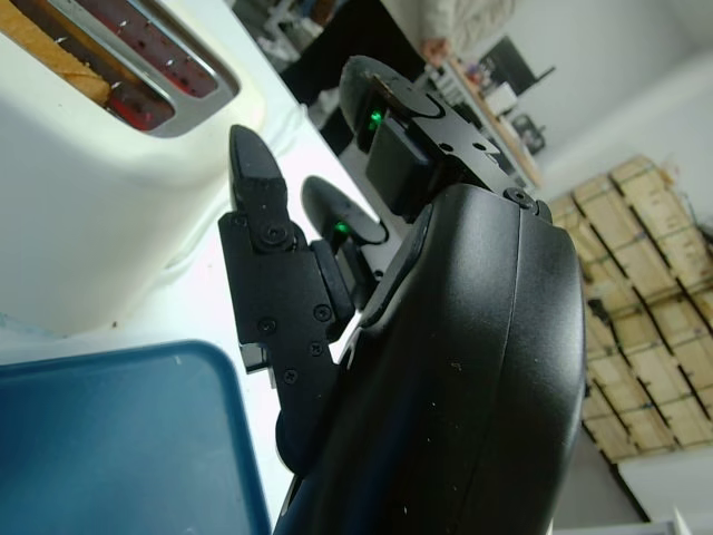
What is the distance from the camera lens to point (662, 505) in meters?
2.23

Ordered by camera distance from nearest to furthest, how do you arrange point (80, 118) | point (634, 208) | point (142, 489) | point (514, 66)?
point (80, 118), point (142, 489), point (634, 208), point (514, 66)

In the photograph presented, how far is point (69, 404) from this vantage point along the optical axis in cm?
19.2

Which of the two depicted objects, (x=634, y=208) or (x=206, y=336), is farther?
(x=634, y=208)

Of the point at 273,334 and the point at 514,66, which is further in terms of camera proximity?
the point at 514,66

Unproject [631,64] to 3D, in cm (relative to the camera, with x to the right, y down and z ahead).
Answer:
(213.5, -147.0, 242.4)

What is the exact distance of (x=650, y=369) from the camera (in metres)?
2.25

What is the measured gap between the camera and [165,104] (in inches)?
5.63

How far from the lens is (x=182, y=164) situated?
0.421ft

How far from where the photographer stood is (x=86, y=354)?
0.21m

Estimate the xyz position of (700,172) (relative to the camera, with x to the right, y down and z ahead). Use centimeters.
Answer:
(250.8, -63.0, 227.7)

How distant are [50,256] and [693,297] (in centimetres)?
310.8

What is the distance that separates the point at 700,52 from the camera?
2.21 meters

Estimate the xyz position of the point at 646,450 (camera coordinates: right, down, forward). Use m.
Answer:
(2.121, 1.328, 2.276)

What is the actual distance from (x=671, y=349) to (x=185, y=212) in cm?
310.1

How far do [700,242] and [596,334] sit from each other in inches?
33.71

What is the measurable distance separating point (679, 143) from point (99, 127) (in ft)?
11.23

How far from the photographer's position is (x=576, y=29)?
2.54 metres

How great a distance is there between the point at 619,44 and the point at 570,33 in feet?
1.16

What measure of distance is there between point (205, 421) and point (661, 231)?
2940mm

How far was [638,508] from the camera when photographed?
2.33 m

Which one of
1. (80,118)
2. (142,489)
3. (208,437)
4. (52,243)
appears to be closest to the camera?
(80,118)

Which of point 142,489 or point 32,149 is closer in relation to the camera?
point 32,149
